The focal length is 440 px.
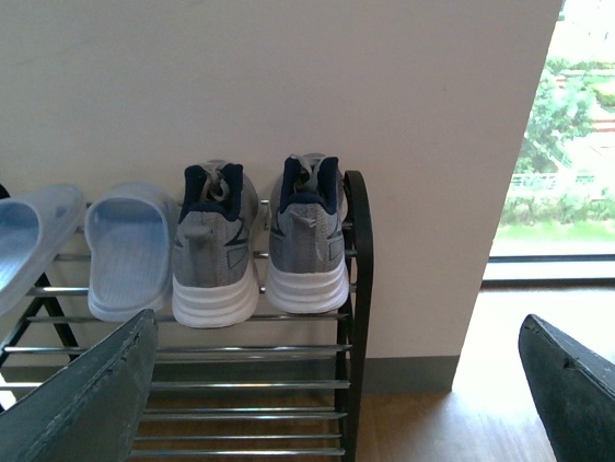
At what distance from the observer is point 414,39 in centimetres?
50.6

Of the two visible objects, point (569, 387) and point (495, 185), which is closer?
point (569, 387)

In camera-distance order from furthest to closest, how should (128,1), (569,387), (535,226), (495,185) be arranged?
(535,226)
(495,185)
(128,1)
(569,387)

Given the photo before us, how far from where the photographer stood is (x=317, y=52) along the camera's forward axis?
0.51 metres

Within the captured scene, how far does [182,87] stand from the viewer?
530 mm

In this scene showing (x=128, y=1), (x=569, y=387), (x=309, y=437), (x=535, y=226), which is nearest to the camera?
(x=569, y=387)

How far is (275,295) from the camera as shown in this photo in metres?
0.42

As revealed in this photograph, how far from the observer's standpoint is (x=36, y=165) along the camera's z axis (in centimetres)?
58.0

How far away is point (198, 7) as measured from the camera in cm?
47.8

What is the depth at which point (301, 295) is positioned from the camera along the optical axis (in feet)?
1.33

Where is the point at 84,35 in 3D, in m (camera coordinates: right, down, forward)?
(-0.255, -0.224, 0.491)

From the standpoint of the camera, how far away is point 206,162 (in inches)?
23.13

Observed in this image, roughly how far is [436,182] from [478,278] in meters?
0.21

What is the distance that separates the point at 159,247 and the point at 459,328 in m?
0.57

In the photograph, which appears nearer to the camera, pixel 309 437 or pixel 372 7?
pixel 372 7

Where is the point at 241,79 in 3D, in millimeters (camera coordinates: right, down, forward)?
(-80, -184, 526)

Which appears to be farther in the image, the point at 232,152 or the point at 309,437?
the point at 309,437

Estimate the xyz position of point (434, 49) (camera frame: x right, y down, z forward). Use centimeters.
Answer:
(15.1, -21.5, 51.3)

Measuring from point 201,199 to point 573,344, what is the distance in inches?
14.99

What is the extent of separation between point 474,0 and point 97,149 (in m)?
0.50

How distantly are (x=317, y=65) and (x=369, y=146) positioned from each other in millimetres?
126

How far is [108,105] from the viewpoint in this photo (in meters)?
0.54
